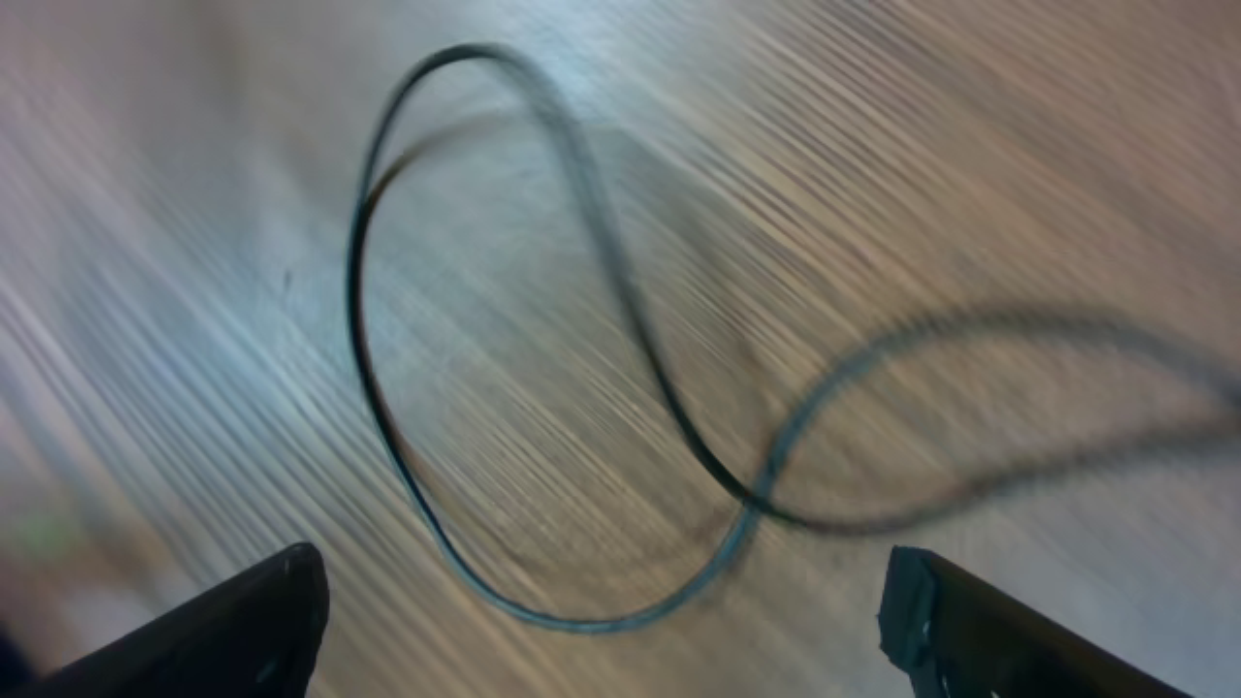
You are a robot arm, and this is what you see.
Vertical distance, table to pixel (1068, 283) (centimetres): 0.0
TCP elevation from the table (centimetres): 8.7
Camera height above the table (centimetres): 17.3
